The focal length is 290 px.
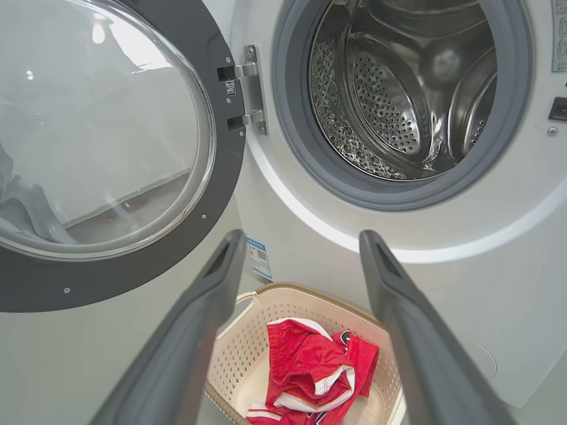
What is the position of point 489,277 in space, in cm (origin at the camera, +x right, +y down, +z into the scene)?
(27.1, 8.5, 36.2)

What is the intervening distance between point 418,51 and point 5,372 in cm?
116.3

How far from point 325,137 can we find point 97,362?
0.67 metres

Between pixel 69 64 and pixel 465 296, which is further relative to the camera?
pixel 465 296

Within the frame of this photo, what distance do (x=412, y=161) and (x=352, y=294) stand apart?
1.377 ft

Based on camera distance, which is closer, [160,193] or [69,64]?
[69,64]

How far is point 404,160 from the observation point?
765 mm

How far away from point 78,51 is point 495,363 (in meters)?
0.68

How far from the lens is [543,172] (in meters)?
0.30

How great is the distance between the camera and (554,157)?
28.6 cm

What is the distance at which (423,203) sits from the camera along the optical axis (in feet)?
1.29

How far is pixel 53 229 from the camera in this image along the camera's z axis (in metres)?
0.32

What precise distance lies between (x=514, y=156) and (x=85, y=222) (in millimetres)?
490

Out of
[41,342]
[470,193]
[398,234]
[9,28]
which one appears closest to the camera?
[9,28]

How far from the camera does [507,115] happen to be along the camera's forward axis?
0.30 m

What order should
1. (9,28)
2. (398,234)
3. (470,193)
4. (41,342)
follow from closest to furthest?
(9,28) → (470,193) → (398,234) → (41,342)

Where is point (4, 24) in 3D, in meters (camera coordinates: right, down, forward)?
(-0.258, -0.174, 0.268)

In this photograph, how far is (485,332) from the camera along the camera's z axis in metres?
0.40

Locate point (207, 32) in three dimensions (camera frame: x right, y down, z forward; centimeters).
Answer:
(-10.2, -24.1, 40.2)

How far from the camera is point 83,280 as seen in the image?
0.36 m

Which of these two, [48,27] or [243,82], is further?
[243,82]

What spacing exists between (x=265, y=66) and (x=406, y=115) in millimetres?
435

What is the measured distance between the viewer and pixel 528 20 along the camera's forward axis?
10.42 inches
